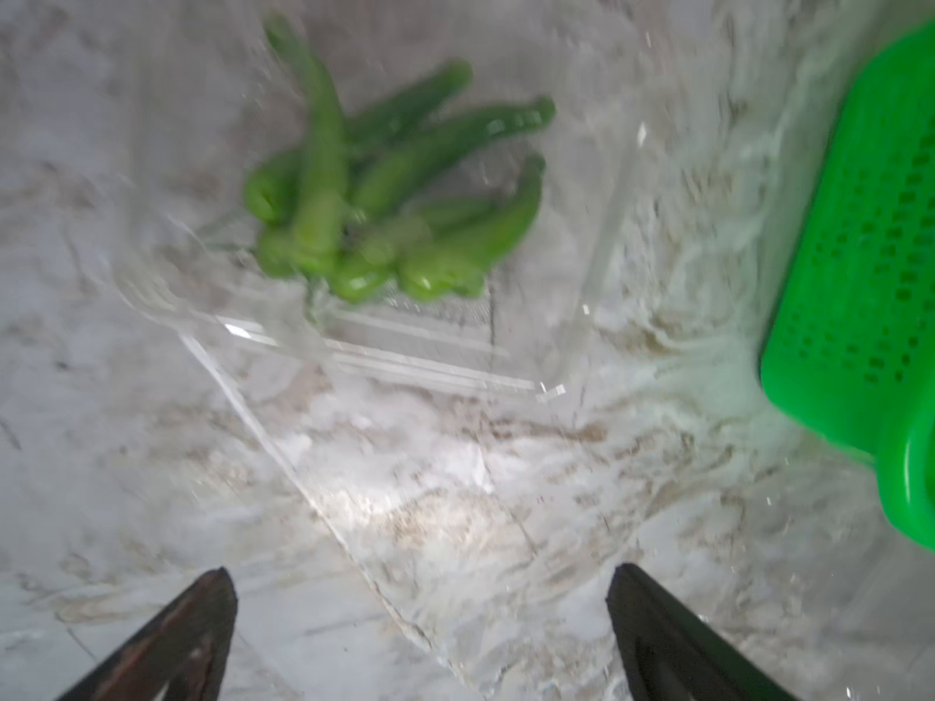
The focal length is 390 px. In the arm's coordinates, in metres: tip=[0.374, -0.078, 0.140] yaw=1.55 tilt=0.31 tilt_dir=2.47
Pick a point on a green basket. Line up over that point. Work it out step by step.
Green basket: pixel (888, 288)
Going straight down, the gripper lands at: (380, 407)
Offset right in the picture ≈ 0.232 m
Offset up in the picture ≈ 0.061 m
Picture right, in the arm's axes = (cos(yaw), sin(yaw)) = (cos(1.55), sin(1.55)) = (0.021, 1.000)
Picture up, in the arm's axes = (-sin(yaw), cos(yaw)) = (-1.000, 0.021)
Move = offset right × picture right + offset up × picture up = 0.232 × (0.021, 1.000) + 0.061 × (-1.000, 0.021) = (-0.056, 0.233) m
New position = tip + move = (0.374, -0.078) + (-0.056, 0.233) = (0.318, 0.155) m
Distance to move = √((-0.056)² + 0.233²) = 0.240 m
Lined up already (within 0.02 m)? 0.240 ≥ 0.02, so no
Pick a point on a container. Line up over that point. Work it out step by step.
Container: pixel (218, 106)
Going straight down, the gripper lands at: (380, 407)
Offset right in the picture ≈ -0.067 m
Offset up in the picture ≈ 0.135 m
Picture right, in the arm's axes = (cos(yaw), sin(yaw)) = (cos(1.55), sin(1.55)) = (0.021, 1.000)
Picture up, in the arm's axes = (-sin(yaw), cos(yaw)) = (-1.000, 0.021)
Move = offset right × picture right + offset up × picture up = -0.067 × (0.021, 1.000) + 0.135 × (-1.000, 0.021) = (-0.136, -0.064) m
New position = tip + move = (0.374, -0.078) + (-0.136, -0.064) = (0.238, -0.142) m
Distance to move = √((-0.136)² + (-0.064)²) = 0.150 m
Lined up already (within 0.02 m)? 0.150 ≥ 0.02, so no
